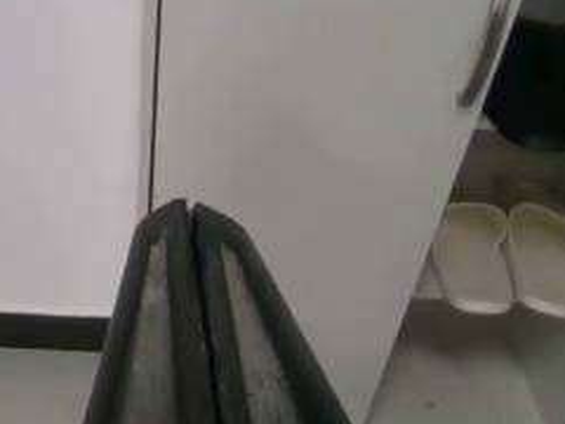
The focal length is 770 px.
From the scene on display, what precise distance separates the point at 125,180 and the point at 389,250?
34.0cm

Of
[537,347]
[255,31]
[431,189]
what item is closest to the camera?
[255,31]

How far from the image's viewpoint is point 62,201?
86.8cm

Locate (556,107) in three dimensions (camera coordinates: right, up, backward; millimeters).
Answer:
(199, 77, -639)

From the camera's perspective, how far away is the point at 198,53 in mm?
489

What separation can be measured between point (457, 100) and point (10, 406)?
0.669 meters

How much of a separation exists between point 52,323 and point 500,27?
2.235 feet

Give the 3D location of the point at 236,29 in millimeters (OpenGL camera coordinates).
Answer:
(-30, 110, -484)

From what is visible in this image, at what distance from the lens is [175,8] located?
467 mm

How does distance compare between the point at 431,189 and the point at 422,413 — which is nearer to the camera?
the point at 431,189

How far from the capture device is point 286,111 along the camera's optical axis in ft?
1.737

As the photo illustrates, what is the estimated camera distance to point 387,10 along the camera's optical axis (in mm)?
497

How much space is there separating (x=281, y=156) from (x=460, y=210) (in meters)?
0.302

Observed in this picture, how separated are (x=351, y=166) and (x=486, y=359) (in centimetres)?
47.8

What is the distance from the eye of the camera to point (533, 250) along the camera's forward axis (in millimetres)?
803

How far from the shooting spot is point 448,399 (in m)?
0.905

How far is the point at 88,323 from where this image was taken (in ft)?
3.212

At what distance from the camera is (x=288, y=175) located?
0.564 m

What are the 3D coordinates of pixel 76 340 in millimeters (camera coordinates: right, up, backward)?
(-273, -170, -998)

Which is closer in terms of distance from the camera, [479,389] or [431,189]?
[431,189]

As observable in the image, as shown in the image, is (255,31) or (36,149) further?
(36,149)

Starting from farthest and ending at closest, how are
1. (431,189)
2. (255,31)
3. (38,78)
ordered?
(38,78) → (431,189) → (255,31)

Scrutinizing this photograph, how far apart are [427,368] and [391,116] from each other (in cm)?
46.7
